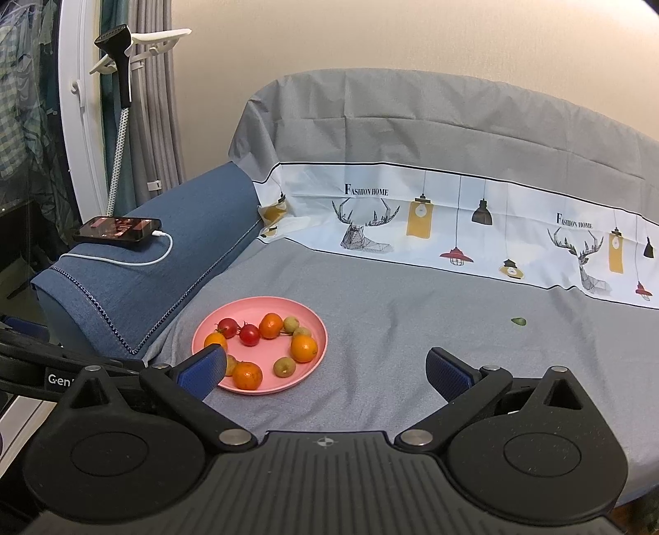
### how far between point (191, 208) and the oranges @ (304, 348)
approx. 360 mm

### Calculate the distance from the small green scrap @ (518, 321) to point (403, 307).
approx. 225 mm

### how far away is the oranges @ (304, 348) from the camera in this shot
approx. 411 mm

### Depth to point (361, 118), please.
approx. 718 mm

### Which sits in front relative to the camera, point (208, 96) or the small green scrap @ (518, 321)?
the small green scrap @ (518, 321)

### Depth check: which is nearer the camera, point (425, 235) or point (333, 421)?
point (333, 421)

